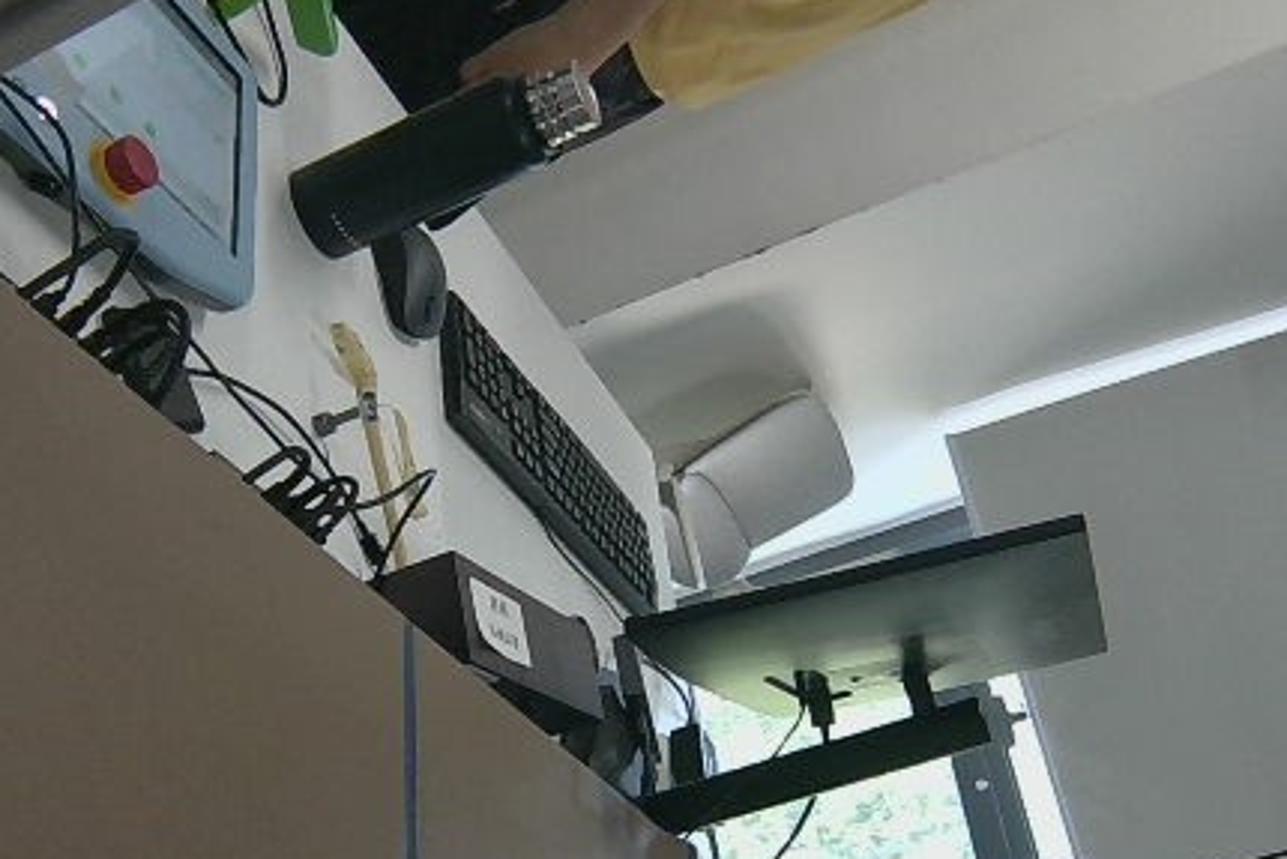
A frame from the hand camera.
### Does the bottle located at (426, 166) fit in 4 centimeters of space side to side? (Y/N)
N

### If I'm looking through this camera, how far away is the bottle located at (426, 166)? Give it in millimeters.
986 millimeters from the camera.

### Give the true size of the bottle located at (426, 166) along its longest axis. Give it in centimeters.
22.9 centimeters, roughly.

